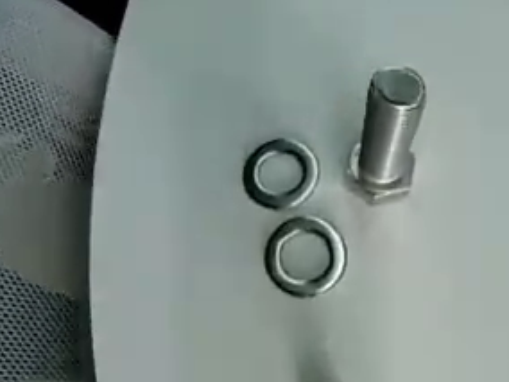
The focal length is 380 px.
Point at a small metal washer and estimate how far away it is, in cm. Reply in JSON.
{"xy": [266, 198], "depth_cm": 17.4}
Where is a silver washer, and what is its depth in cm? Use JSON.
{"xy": [293, 226], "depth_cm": 17.0}
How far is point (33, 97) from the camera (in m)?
0.176
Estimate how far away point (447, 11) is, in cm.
20.5
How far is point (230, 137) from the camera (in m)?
0.187
